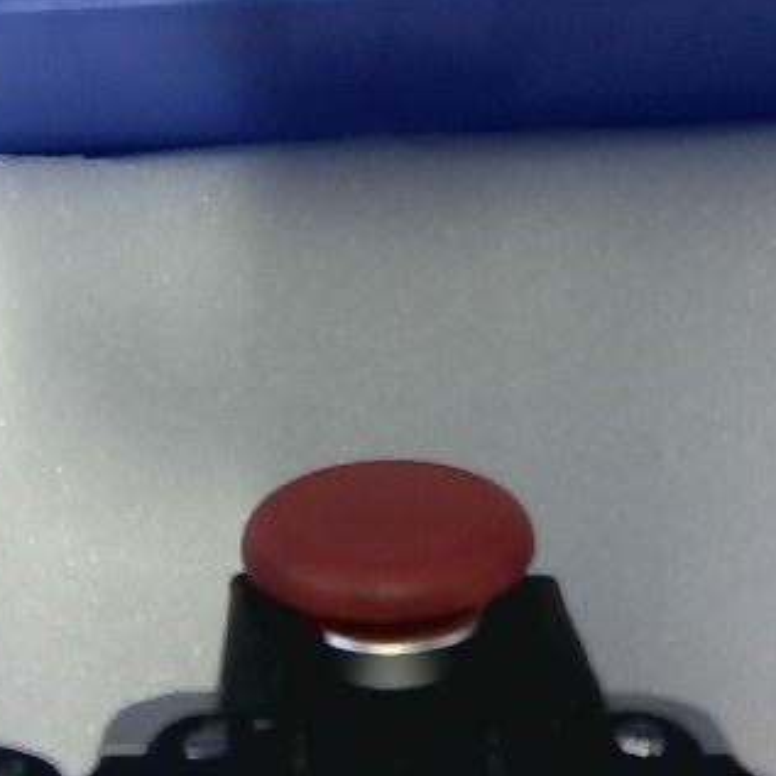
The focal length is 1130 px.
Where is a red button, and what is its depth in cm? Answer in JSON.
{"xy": [395, 549], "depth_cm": 13.5}
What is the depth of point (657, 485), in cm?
19.0
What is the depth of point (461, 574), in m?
0.132
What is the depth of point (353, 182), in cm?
18.5
